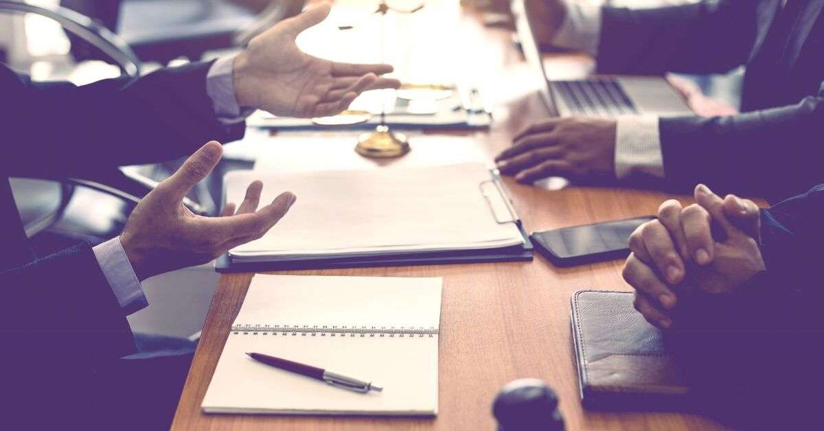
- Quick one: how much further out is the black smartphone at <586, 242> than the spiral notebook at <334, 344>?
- 0.18 metres more distance.
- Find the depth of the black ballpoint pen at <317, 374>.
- It's about 1.03 metres away.
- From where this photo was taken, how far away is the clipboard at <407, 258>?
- I'd estimate 1.22 metres.
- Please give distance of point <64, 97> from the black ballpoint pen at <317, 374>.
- Around 0.62 metres, point to point.
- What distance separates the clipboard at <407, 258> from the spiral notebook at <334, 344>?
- The distance is about 0.18 metres.
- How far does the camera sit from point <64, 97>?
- 1.44 metres from the camera.
